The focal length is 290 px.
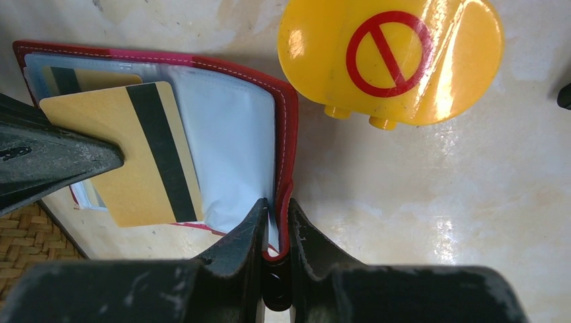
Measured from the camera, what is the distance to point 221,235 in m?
0.184

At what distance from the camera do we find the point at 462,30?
0.253 ft

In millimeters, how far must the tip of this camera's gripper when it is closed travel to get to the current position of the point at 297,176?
17

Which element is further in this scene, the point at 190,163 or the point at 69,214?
the point at 69,214

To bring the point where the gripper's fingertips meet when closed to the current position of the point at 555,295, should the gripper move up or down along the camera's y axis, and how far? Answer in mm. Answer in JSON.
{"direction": "down", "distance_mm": 46}

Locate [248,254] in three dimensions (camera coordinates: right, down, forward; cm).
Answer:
(-1.0, 2.5, 7.8)

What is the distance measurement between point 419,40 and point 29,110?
15.8cm

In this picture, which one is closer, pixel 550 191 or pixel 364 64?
pixel 364 64

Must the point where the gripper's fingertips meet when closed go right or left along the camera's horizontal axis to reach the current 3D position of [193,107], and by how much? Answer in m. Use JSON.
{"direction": "left", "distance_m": 0.040}

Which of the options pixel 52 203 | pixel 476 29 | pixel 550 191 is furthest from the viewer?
pixel 52 203

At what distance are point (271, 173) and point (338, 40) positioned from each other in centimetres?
7.1

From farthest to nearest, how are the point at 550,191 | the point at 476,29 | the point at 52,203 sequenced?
the point at 52,203
the point at 550,191
the point at 476,29

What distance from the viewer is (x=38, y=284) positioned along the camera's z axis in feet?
0.104

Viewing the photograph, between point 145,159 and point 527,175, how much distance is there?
0.581ft

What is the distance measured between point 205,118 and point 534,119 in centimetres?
13.7

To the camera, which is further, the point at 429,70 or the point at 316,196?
the point at 316,196

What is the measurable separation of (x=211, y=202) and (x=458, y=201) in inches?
4.94

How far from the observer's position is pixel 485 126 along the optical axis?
117 mm

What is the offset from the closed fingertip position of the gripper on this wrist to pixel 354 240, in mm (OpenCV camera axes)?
(42, 22, 11)

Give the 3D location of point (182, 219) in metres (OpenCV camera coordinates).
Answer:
(-0.060, 0.033, 0.170)

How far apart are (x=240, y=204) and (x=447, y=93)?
0.356ft

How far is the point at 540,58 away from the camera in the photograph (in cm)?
10.2

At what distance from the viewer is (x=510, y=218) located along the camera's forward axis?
0.133 meters

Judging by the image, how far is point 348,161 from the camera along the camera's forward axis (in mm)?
138

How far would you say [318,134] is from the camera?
0.135 meters

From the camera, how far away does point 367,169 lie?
0.453ft

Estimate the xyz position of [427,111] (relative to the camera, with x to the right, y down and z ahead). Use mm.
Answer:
(43, -16, 89)
